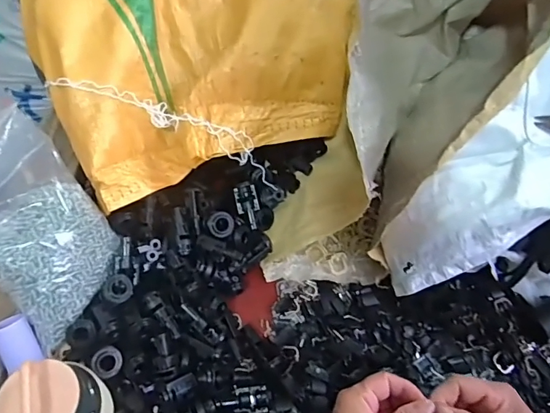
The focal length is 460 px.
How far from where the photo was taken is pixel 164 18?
0.517 metres

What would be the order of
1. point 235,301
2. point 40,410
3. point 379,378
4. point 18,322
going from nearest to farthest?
point 40,410
point 379,378
point 18,322
point 235,301

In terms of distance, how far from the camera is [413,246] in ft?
1.608

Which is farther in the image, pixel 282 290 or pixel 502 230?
pixel 282 290

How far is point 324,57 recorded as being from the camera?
1.710 ft

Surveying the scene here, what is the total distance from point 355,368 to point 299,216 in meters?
0.168

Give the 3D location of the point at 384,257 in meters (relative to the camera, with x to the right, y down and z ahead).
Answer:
(0.122, 0.055, 0.516)

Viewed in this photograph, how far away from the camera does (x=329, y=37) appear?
52.2 centimetres

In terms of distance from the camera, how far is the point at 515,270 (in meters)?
0.538

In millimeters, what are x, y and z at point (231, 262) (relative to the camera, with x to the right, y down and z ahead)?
(-47, 60, 496)

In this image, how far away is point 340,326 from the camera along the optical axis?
494 mm

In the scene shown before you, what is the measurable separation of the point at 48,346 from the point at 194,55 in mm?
345

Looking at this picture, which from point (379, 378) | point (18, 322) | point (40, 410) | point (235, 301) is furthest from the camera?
point (235, 301)

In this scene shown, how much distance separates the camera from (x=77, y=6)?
46.9 cm

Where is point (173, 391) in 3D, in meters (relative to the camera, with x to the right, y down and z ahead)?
(-0.092, 0.166, 0.422)

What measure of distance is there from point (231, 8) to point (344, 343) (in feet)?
1.249

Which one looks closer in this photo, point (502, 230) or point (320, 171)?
point (502, 230)

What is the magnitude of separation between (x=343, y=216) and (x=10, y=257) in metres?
0.320

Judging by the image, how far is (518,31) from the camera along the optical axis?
1.543ft

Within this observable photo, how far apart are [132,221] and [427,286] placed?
32.3cm

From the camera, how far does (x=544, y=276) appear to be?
53.0 cm

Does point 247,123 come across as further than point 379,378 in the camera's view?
Yes

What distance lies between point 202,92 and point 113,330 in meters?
0.263
